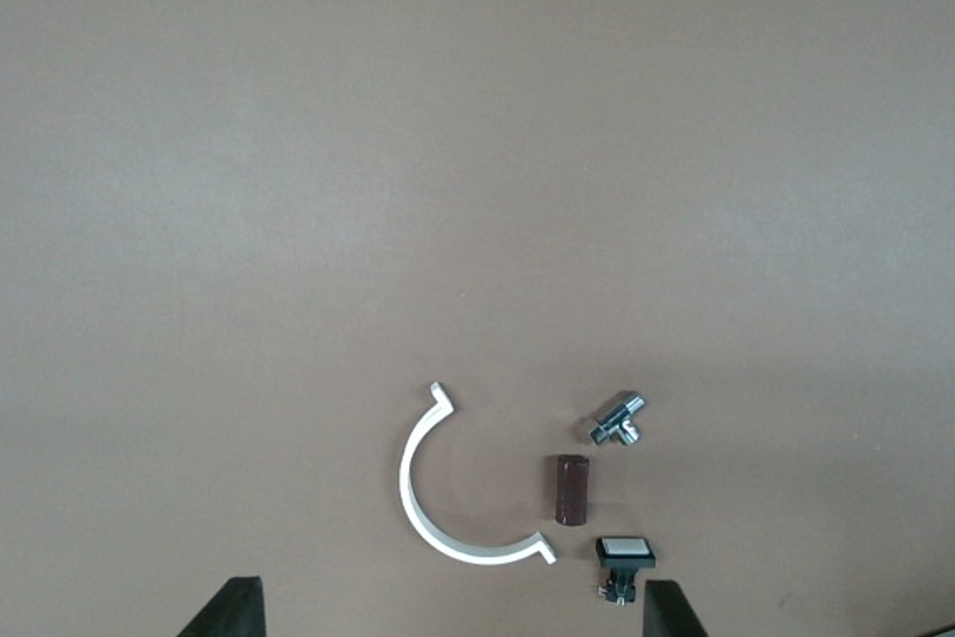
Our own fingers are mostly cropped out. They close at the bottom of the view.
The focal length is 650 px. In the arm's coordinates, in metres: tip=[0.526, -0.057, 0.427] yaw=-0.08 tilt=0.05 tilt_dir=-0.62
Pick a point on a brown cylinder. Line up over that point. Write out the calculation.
Brown cylinder: at (573, 466)
Spot straight below the gripper: (462, 387)
Gap right in the picture: about 0.098 m
Gap up in the picture: about -0.072 m
Picture right, in the arm's axes = (cos(yaw), sin(yaw)) = (cos(-0.08), sin(-0.08)) = (0.997, -0.080)
Picture up, in the arm's axes = (-sin(yaw), cos(yaw)) = (0.080, 0.997)
Move = gap right * picture right + gap up * picture up = 0.098 * (0.997, -0.080) + (-0.072) * (0.080, 0.997) = (0.092, -0.080) m
Target = tip + move = (0.526, -0.057) + (0.092, -0.080) = (0.618, -0.137) m
Distance to move = sqrt(0.092^2 + (-0.080)^2) = 0.122 m
Already lined up (within 0.02 m)? 0.122 >= 0.02, so no
